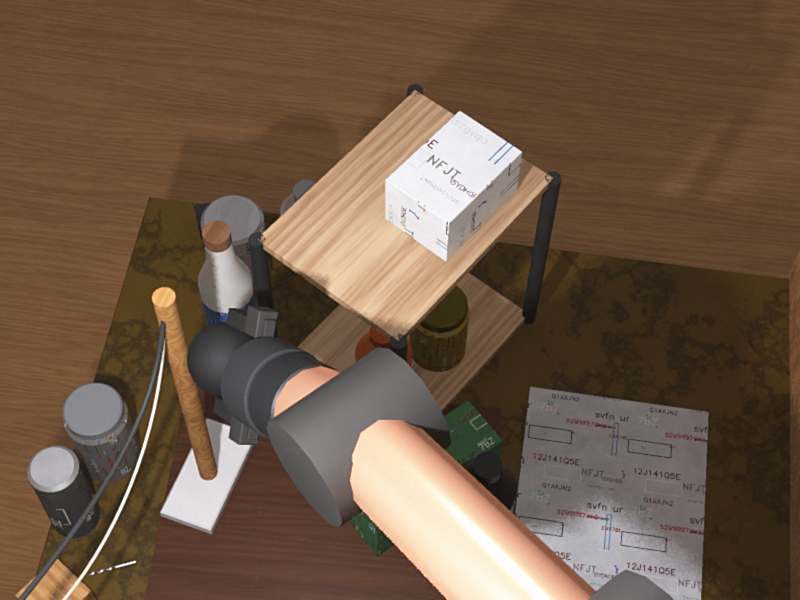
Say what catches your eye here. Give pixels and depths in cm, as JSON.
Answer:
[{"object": "jar", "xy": [442, 334], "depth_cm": 154.3}]

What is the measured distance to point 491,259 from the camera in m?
1.717

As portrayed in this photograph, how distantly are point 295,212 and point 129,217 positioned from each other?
1.241m

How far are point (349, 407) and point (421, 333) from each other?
1.831 feet

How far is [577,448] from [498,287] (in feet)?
0.768

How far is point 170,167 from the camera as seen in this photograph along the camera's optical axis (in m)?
2.636

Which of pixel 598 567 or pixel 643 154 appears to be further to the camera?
pixel 643 154

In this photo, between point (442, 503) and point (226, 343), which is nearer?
point (442, 503)

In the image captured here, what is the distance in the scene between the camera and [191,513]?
1.515m

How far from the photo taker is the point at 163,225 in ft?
5.701

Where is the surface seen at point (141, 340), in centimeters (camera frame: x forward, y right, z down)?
(164.9, -31.1, 4.9)

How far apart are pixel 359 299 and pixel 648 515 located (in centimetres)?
44.3

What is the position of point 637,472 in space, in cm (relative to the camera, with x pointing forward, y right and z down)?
(156.6, 27.1, 19.7)

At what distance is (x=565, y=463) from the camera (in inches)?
61.83

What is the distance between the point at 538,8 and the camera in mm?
2865

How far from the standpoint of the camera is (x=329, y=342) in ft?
5.372

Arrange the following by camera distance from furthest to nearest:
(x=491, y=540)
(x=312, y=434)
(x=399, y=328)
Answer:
1. (x=399, y=328)
2. (x=312, y=434)
3. (x=491, y=540)

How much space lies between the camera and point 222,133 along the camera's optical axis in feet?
8.796
